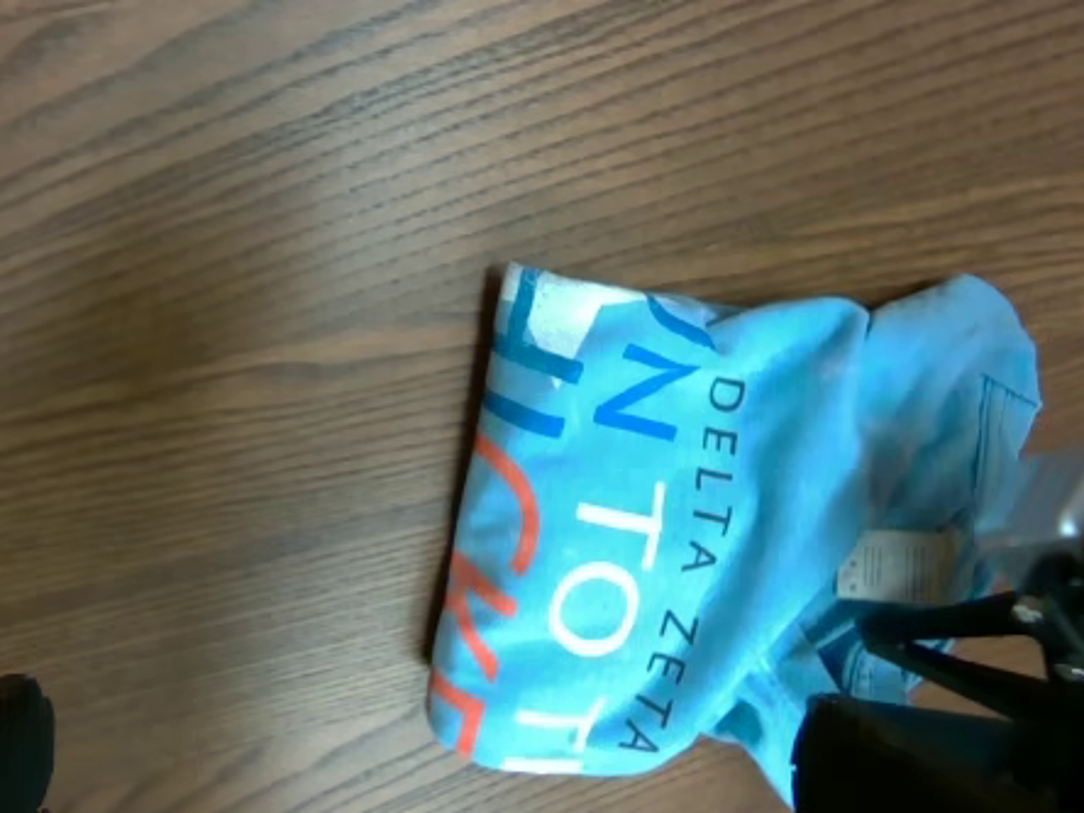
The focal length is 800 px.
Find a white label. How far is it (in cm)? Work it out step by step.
Pixel: (897, 570)
Edge pixels: (841, 566), (953, 566)
Apparent size = 953 - 841 = 112 px
Physical size: about 4.6 cm
Depth = focal length * physical size / apparent size = 800 * 4.6 / 112 = 32.9 cm
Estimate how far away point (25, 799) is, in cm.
9.0
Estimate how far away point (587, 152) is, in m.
0.29
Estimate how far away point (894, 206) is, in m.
0.32
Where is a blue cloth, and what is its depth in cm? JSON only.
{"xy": [706, 435], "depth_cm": 29.8}
